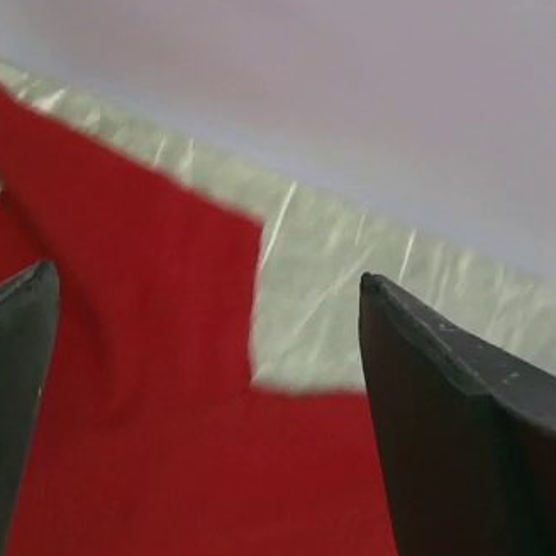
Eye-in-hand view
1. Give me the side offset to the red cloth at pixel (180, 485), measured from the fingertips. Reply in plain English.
For the red cloth: 23 mm to the left.
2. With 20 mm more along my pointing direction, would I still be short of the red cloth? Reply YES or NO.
YES
